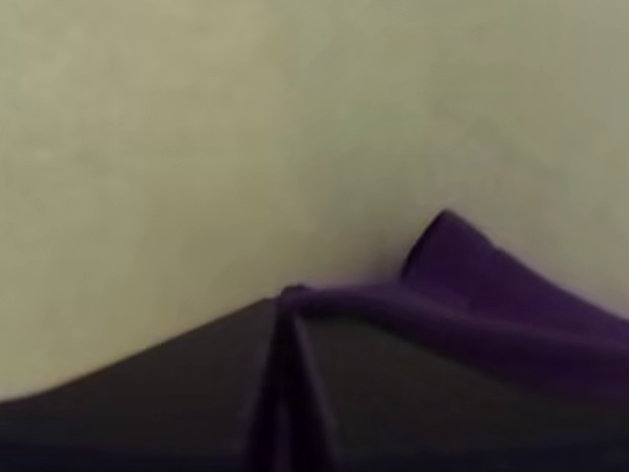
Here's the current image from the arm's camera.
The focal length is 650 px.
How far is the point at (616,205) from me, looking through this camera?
around 216mm
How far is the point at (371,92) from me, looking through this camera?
around 196mm
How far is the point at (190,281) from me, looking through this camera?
around 180mm
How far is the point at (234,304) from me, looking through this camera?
around 182mm
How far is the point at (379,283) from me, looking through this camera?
around 193mm
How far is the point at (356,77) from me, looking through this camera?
around 195mm
